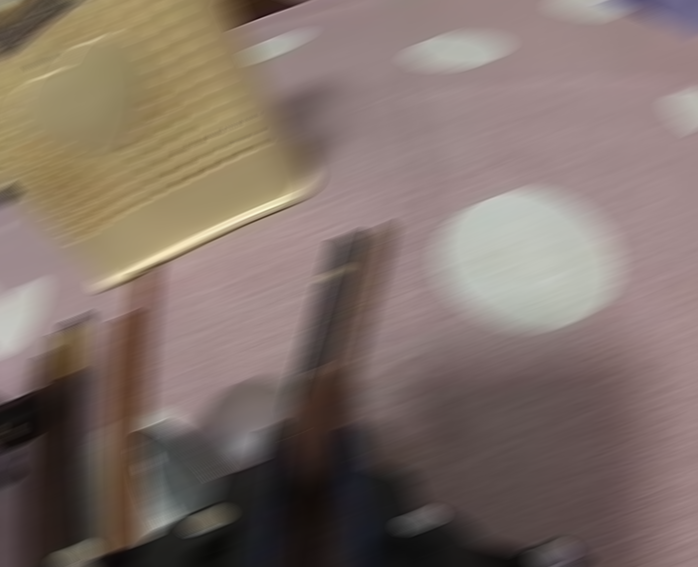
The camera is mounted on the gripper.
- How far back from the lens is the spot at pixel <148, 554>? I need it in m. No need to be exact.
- 0.06 meters
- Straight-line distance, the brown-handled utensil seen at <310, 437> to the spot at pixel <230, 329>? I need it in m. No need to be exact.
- 0.08 meters
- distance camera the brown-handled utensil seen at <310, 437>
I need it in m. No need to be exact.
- 0.11 meters
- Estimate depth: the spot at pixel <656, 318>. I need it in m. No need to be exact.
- 0.13 meters
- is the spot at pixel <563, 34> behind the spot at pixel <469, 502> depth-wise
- yes
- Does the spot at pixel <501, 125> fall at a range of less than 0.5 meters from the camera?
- yes
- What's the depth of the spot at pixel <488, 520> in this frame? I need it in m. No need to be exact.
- 0.11 meters
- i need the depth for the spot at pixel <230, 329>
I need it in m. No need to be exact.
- 0.17 meters
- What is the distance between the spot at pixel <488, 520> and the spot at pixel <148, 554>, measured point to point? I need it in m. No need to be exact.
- 0.09 meters
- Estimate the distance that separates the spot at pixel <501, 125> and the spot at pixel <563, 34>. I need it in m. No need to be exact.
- 0.15 meters
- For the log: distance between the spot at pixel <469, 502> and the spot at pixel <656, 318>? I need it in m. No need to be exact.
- 0.09 meters
